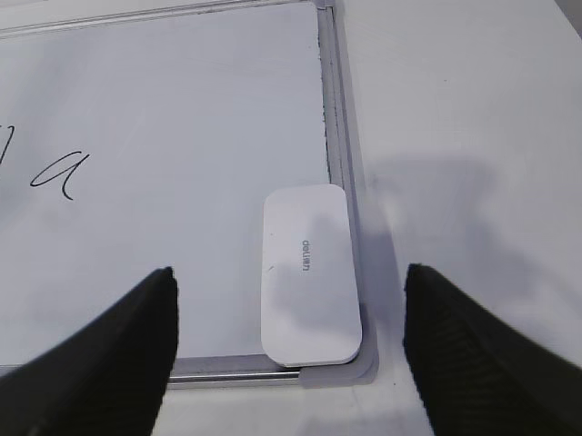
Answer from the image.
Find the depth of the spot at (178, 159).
Roughly 15.6 inches
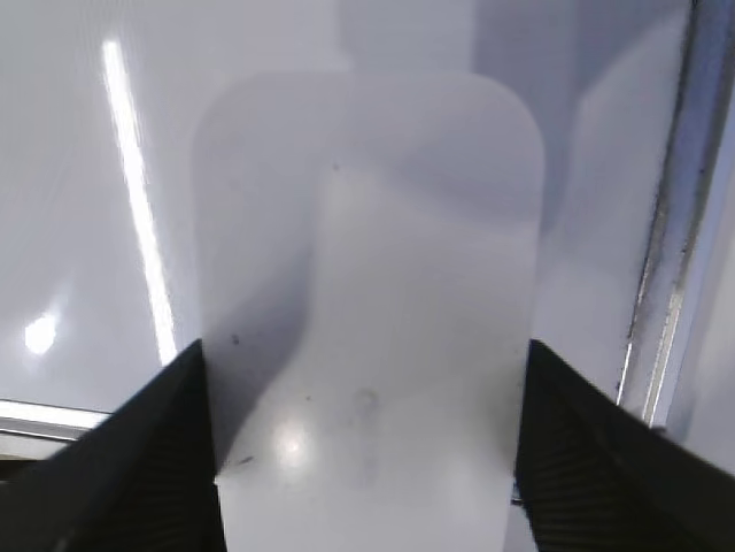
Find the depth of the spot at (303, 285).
Roughly 3.9 inches
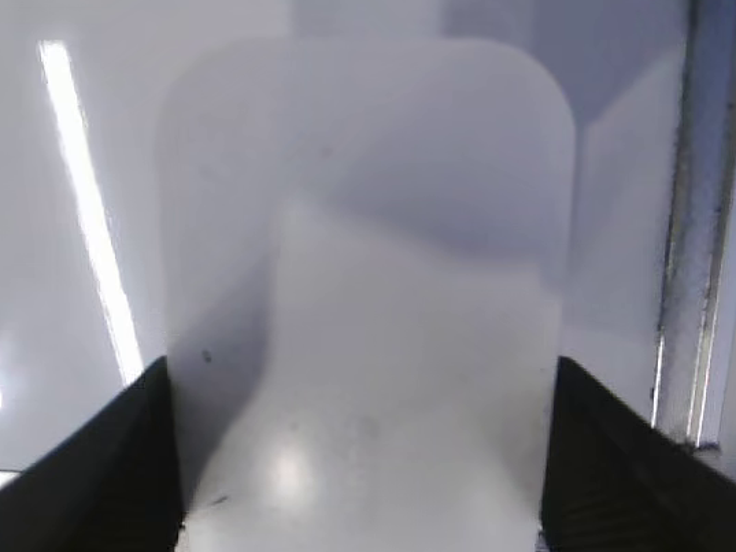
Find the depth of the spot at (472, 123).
Roughly 3.6 inches
